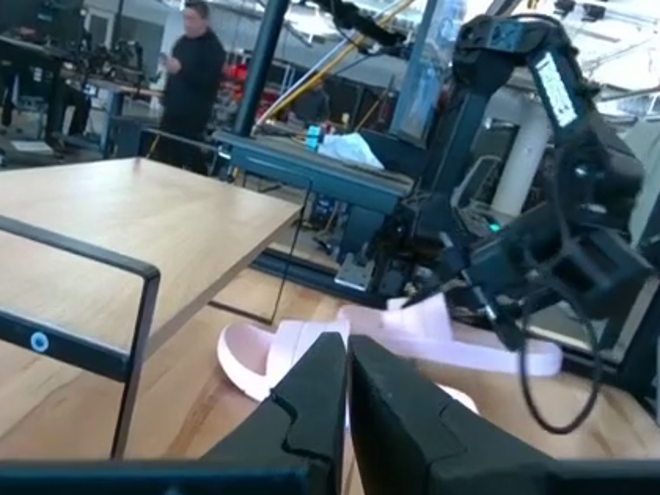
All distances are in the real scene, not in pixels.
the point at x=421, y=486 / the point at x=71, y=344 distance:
17.2 cm
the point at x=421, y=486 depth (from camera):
5.9 cm
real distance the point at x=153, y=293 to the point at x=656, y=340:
64.5 cm
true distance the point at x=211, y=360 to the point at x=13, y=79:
369.4 cm
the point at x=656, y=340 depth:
62.9 cm
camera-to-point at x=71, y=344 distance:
19.0 cm
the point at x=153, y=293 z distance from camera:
18.4 cm
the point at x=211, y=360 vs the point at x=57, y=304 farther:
the point at x=211, y=360
